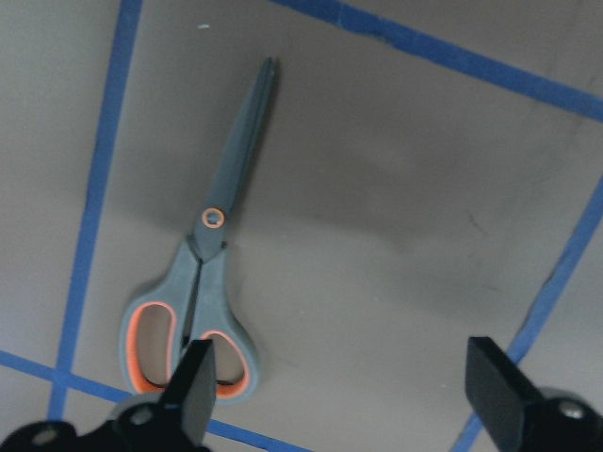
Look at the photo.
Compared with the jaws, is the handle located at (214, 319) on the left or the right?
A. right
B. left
B
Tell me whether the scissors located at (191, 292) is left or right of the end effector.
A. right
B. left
B
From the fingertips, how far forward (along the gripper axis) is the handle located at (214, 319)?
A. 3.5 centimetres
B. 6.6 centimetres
B
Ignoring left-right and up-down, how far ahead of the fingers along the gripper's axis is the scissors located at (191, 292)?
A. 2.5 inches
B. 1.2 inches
A
